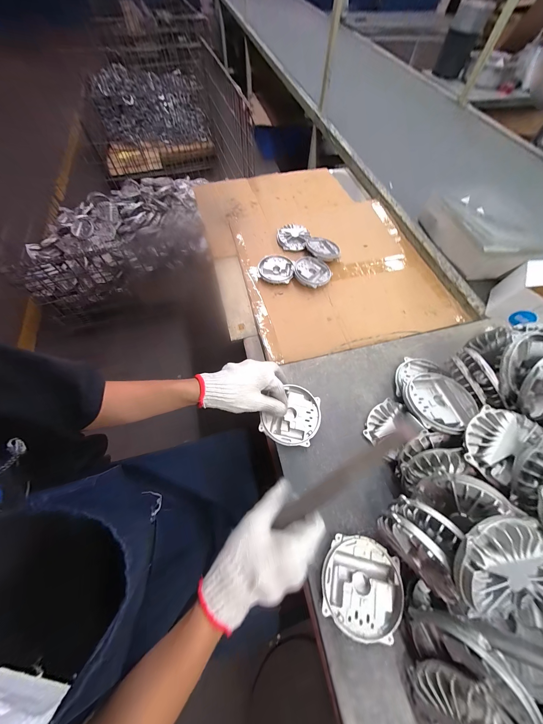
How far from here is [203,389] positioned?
34.7 cm

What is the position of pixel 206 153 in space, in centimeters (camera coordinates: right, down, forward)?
(-57.4, -184.5, 207.7)

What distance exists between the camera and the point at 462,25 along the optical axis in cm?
140.2

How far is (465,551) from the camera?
249mm

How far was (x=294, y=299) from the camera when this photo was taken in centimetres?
67.2

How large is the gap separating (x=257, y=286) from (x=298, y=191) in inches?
20.10

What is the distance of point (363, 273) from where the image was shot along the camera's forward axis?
2.410 ft

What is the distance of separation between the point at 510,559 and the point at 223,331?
127.0cm

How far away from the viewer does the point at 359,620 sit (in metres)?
0.31

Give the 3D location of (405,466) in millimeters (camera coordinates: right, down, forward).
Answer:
(210, 164, 369)

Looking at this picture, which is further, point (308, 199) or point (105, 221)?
point (105, 221)

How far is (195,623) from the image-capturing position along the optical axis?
0.26m

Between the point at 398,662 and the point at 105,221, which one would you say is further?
the point at 105,221

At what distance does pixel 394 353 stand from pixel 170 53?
2.65m

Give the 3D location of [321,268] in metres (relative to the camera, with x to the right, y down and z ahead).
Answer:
(0.155, -0.286, 0.721)

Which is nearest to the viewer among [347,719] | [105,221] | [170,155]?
[347,719]

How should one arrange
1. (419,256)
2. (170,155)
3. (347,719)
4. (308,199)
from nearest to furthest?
(347,719), (419,256), (308,199), (170,155)

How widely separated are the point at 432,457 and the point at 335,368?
22.1cm

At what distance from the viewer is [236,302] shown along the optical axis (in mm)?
681

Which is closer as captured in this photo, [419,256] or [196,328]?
[419,256]

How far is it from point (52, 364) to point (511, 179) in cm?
194.5

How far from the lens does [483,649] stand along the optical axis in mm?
240

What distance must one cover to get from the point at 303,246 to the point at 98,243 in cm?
114.3
